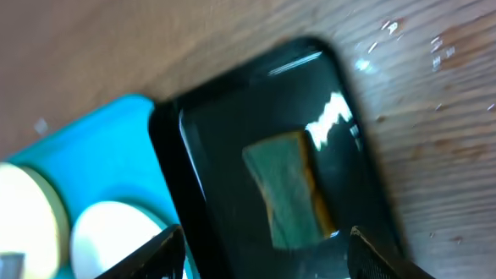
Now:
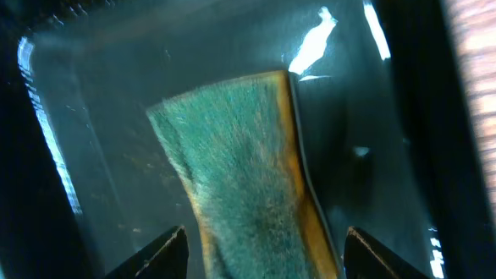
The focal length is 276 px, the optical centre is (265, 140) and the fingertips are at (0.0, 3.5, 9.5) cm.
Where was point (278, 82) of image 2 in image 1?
[298, 136]
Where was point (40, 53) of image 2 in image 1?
[186, 119]
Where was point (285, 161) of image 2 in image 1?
[303, 173]
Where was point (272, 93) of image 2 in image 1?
[295, 141]
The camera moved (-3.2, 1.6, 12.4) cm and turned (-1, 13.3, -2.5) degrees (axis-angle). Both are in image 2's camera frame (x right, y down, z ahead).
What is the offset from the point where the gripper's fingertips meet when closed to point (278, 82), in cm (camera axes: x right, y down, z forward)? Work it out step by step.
Match in image 1: (298, 136)
Lens distortion: small
Corrected for the turn = (298, 136) rotated by (1, -13.3, 2.5) degrees = (234, 131)
Disparity in y = 131 − 82 = 49 px
Pixels from centre = 131 − 140 = -9 px
Depth = (focal length × move down − pixels from centre × move ahead) / disparity = (276 × 1.6 − (-9) × 12.4) / 49 = (441.6 − (-111.6)) / 49 = 553.2 / 49 = 11.3 cm
Right of the camera = (x − centre x) × depth / focal length = (278 − 265) × 11.3 / 276 = 0.5 cm
Down from the camera = (y − centre y) × depth / focal length = (82 − 140) × 11.3 / 276 = -2.4 cm
Offset = (right, down, depth) − fingertips = (0.5, -2.4, 11.3) − (0.0, 3.5, 9.5) = (0.5, -5.9, 1.8) cm
Between the fingers? no
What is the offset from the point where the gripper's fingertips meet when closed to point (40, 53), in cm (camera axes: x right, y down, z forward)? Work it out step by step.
Match in image 1: (186, 119)
Lens distortion: small
Corrected for the turn = (186, 119) rotated by (1, -13.3, 2.5) degrees = (111, 106)
Disparity in x = 111 − 40 = 71 px
Pixels from centre = 111 − 265 = -154 px
Depth = (focal length × move right − pixels from centre × move ahead) / disparity = (276 × (-3.2) − (-154) × 12.4) / 71 = (-883.2 − (-1909.6)) / 71 = 1026.4 / 71 = 14.5 cm
Right of the camera ≈ -12.0 cm
Down from the camera ≈ -4.6 cm
Offset = (right, down, depth) − fingertips = (-12.0, -4.6, 14.5) − (0.0, 3.5, 9.5) = (-12.0, -8.1, 5.0) cm
Between the fingers? no
